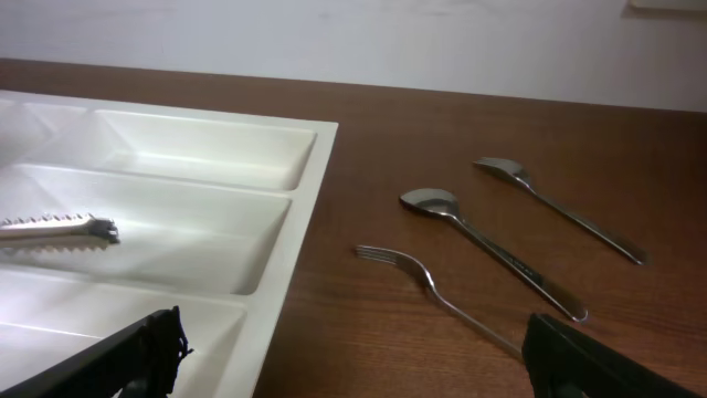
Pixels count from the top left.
Question: Should the TCP slide left or right to align with the fork seen at column 506, row 169?
Answer: right

Question: Along the approach direction, how far is the spoon seen at column 433, row 202 past the fingertips? (Unit: cm) A rough figure will do. Leave out the unit.
Answer: 25

Question: How much reach is still needed along the approach axis to get level with the fork seen at column 506, row 169? (Unit: cm) A rough figure will do. Leave out the unit.
Answer: 31

Question: Quick one: is the spoon seen at column 433, row 202 leftward of the tool tip? Return a boolean.
Answer: False

